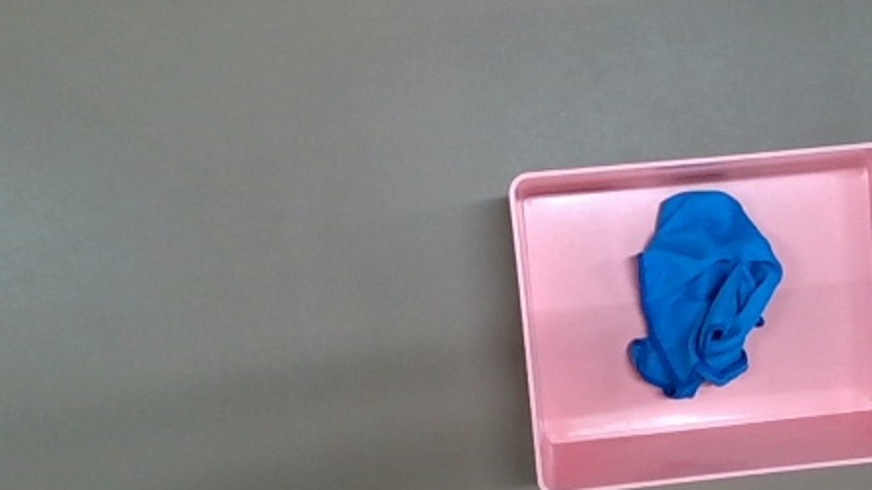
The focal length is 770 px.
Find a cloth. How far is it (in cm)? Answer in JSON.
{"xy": [708, 271], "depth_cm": 61.6}
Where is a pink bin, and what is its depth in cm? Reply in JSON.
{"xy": [849, 380], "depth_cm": 67.2}
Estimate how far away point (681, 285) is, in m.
0.622
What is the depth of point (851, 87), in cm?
64.8
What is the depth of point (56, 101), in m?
0.624
